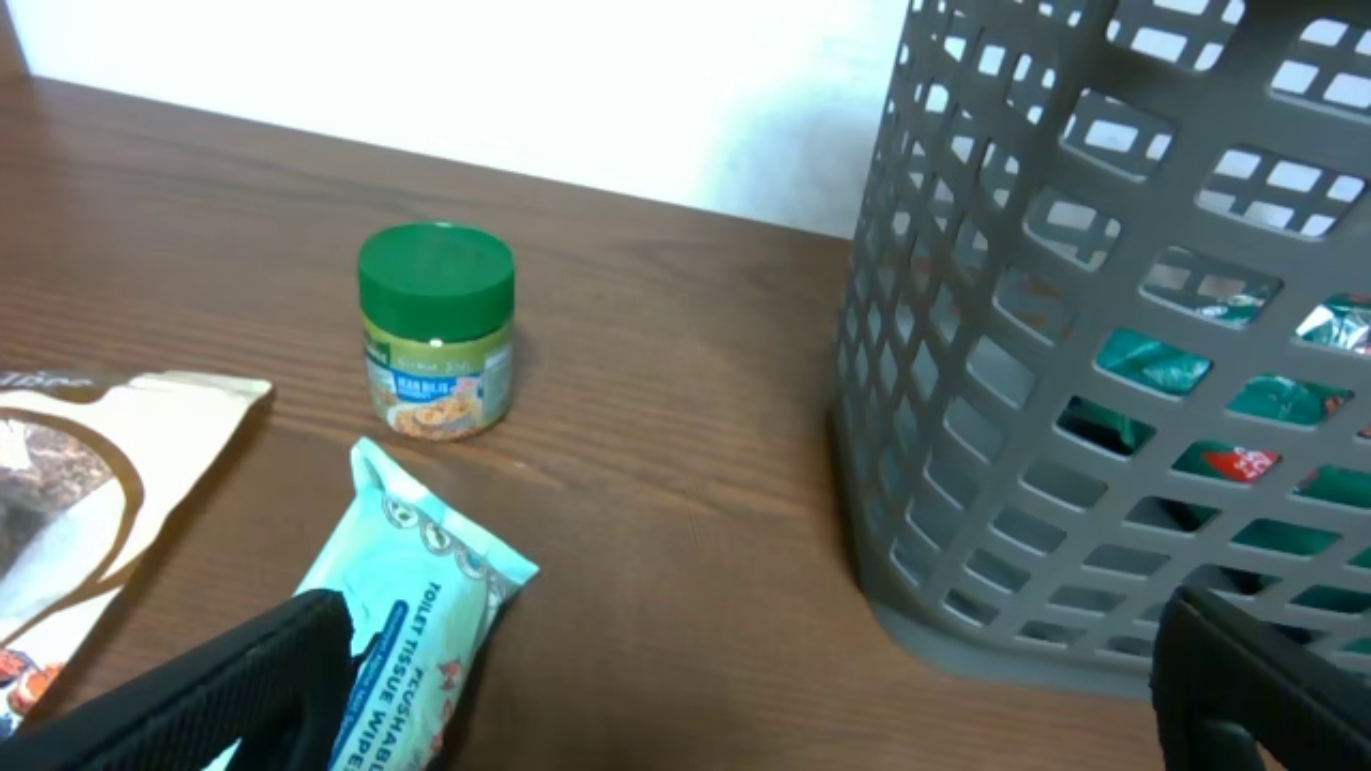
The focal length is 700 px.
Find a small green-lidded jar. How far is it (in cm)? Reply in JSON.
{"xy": [435, 266], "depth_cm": 29.7}
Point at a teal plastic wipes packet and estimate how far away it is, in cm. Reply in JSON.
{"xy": [425, 575], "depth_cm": 22.4}
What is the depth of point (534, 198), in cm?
56.7
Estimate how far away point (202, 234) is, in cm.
43.4
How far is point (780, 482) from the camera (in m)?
0.357
